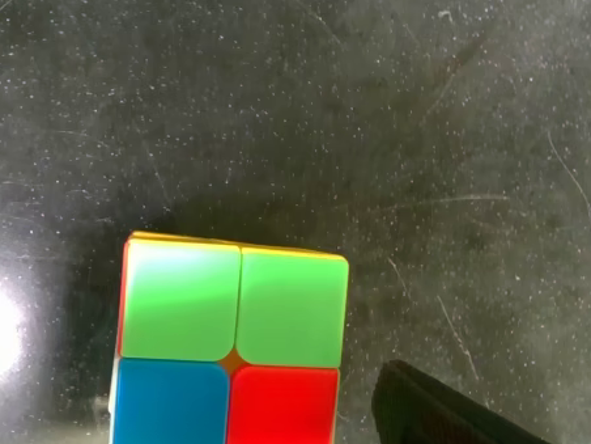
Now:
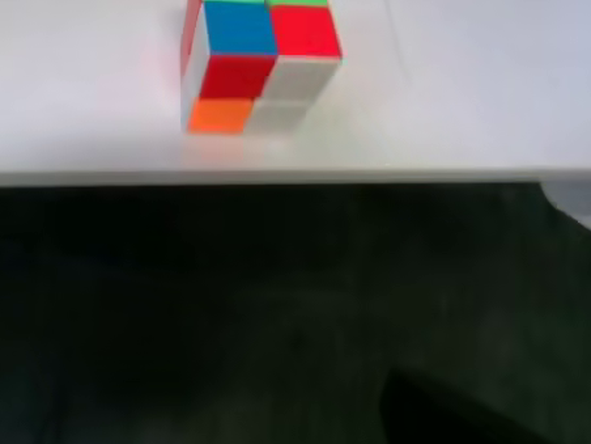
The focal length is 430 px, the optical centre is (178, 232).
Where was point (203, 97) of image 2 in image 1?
out of view
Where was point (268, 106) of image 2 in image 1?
out of view
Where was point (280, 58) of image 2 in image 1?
out of view
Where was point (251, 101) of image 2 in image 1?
out of view
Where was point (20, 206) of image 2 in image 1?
out of view
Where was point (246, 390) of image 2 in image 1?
out of view
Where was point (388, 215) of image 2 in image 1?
out of view
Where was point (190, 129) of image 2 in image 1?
out of view
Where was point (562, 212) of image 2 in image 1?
out of view
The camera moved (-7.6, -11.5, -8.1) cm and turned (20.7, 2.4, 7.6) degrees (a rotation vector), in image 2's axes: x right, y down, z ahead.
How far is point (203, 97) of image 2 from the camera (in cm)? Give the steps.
Match in image 1: out of view, so can't triangulate
Depth by eye ≈ 16.7 cm
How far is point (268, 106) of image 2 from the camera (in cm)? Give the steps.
Match in image 1: out of view, so can't triangulate
Depth by eye ≈ 17.6 cm
